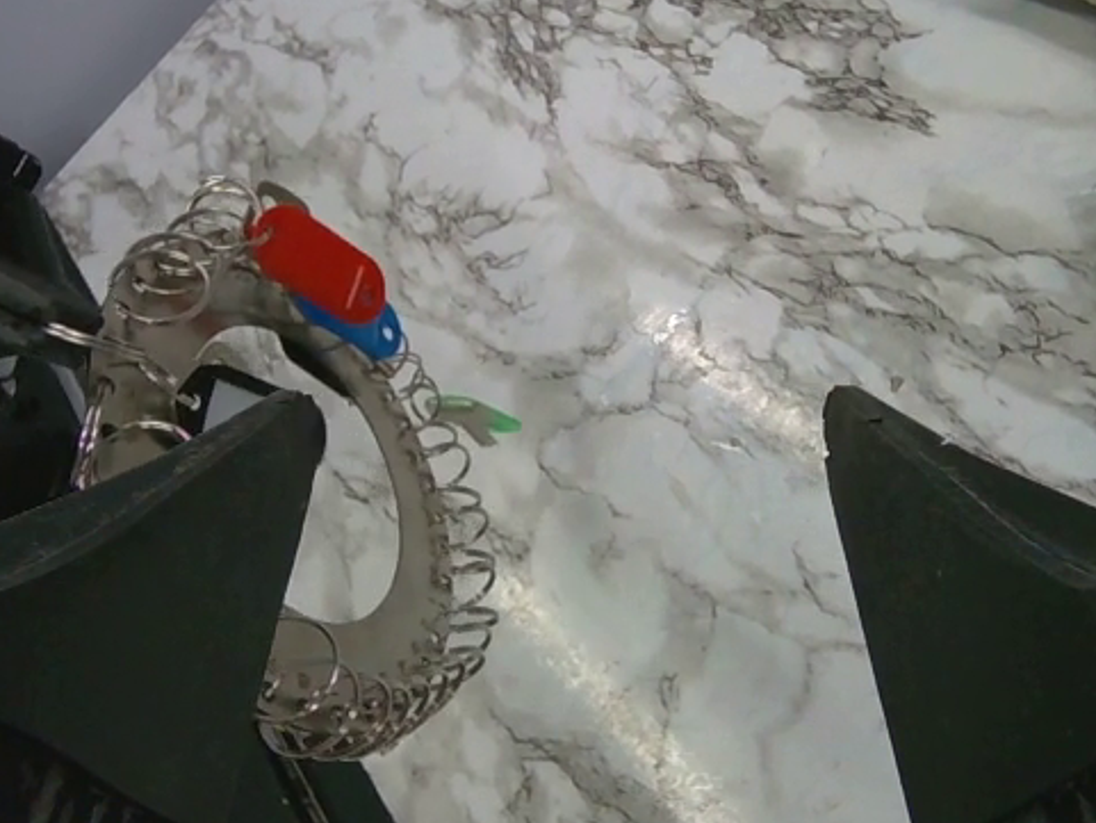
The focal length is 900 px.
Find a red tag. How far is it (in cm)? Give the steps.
Position in the image: (304, 254)
Edge pixels: (256, 221), (382, 311)
Apparent size = √((382 - 256)² + (311 - 221)²) = 155 px
Physical size ≈ 3.9 cm
Distance from the camera = focal length · physical size / apparent size = 900 · 3.9 / 155 = 22.6 cm
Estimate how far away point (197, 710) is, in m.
0.105
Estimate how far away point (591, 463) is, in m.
0.403
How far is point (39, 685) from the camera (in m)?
0.076
